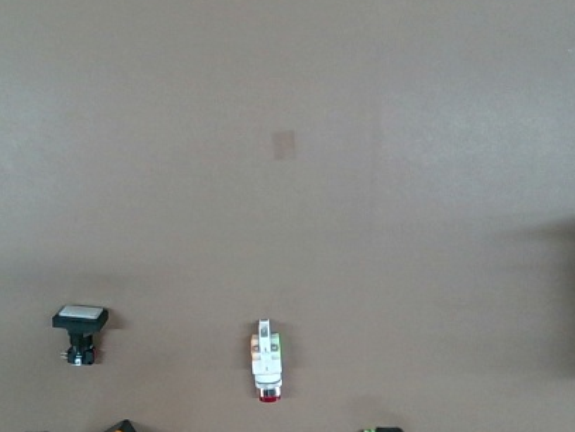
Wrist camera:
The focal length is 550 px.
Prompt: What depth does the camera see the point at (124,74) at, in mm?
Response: 565 mm.

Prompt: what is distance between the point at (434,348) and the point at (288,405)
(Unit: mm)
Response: 170 mm.

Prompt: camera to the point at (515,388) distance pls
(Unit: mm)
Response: 600 mm.

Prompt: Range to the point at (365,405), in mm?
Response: 594 mm.

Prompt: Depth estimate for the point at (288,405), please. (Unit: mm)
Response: 590 mm.

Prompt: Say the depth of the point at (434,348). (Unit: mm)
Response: 594 mm.

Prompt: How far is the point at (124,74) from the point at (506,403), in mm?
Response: 539 mm.

